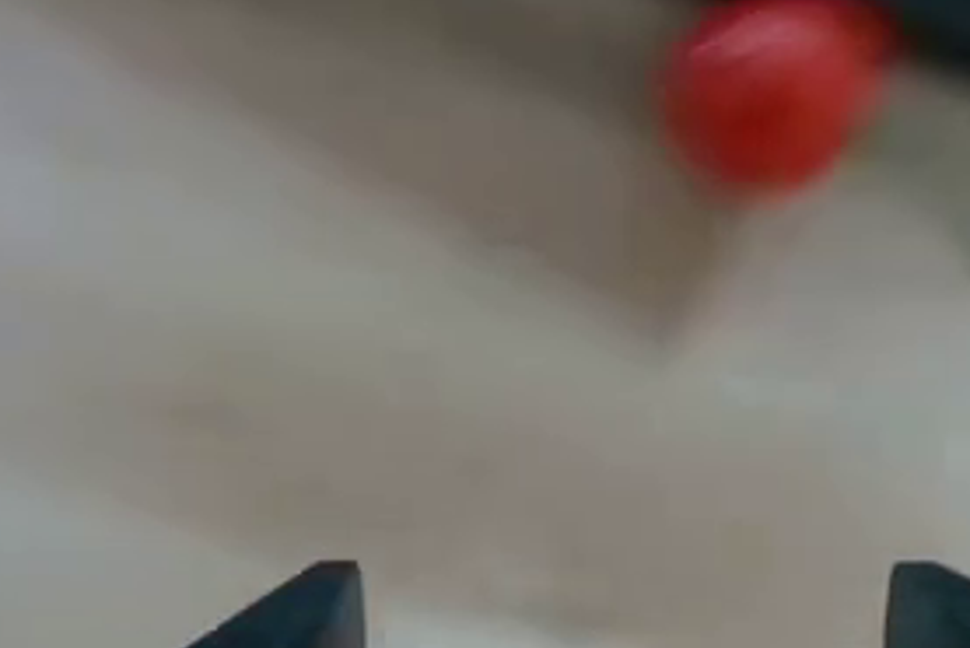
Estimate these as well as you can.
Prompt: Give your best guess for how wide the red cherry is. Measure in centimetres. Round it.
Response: Best guess: 3 cm.

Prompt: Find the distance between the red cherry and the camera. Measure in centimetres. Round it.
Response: 15 cm from the camera.

